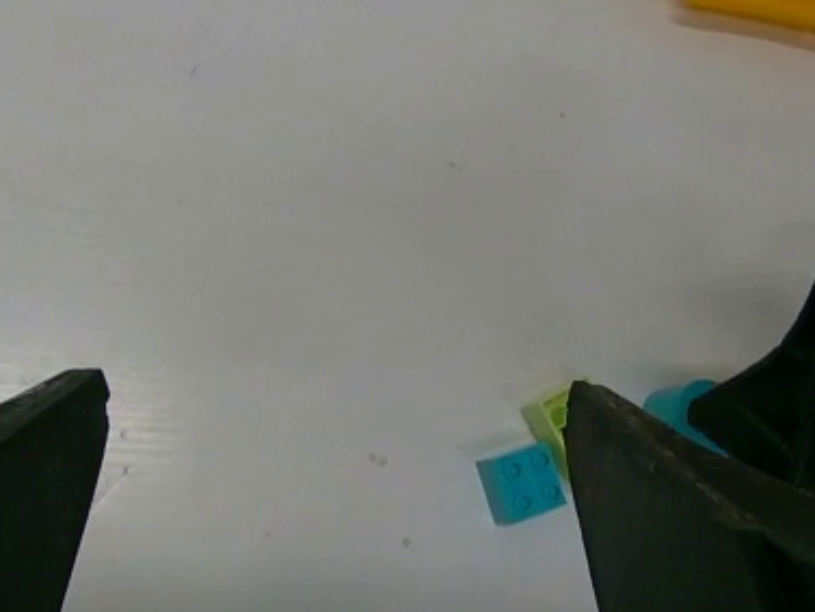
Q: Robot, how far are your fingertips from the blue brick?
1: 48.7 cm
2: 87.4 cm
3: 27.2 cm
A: 3
